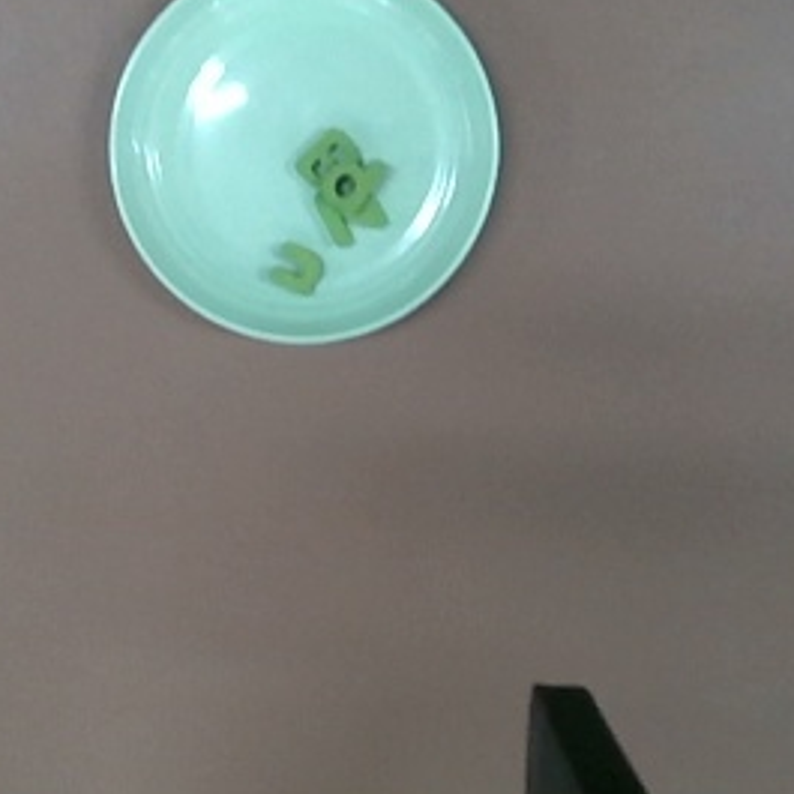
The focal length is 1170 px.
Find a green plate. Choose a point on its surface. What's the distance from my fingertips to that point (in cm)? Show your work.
Where the fingertips would meet: at (185, 751), depth ≈ 16.4 cm
Green plate: at (286, 46), depth ≈ 61.0 cm
Ahead = object depth − fingertip depth = 61.0 − 16.4 = 44.6 cm
Right of the fingertips ≈ 2.5 cm
Down from the fingertips ≈ -20.2 cm
Distance = √(ahead² + right² + down²) = √(44.6² + 2.5² + (-20.2)²) = 49.0 cm
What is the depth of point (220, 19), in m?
0.603
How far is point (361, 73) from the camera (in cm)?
61.1
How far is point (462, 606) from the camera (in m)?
0.657
